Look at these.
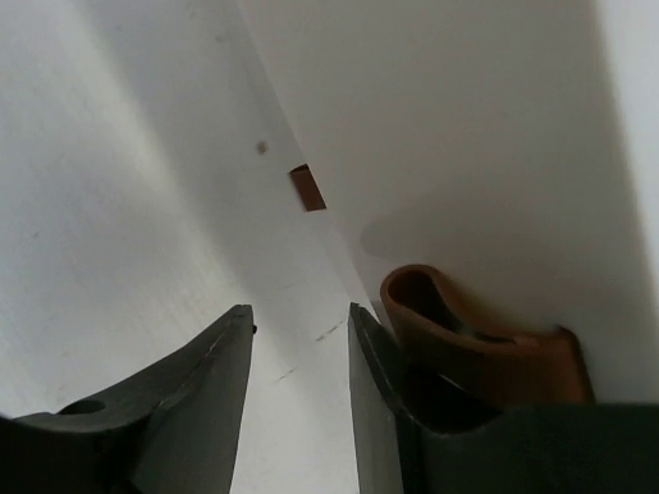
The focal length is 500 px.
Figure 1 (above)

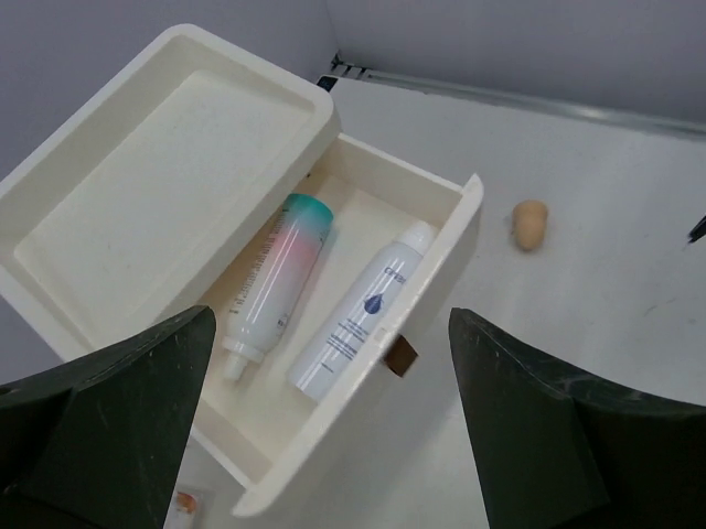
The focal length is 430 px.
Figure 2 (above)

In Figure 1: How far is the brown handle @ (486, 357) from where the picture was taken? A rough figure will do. 96mm
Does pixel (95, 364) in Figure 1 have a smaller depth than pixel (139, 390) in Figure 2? no
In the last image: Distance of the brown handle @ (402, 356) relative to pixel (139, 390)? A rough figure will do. 229mm
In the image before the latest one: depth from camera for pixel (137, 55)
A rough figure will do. 227mm
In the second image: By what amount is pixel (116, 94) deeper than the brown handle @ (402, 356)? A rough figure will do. 81mm
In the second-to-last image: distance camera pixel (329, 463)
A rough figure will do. 305mm
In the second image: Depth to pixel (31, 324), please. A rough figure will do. 277mm
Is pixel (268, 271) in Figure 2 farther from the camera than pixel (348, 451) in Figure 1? yes
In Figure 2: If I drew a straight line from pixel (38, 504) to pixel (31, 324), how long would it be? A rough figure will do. 257mm
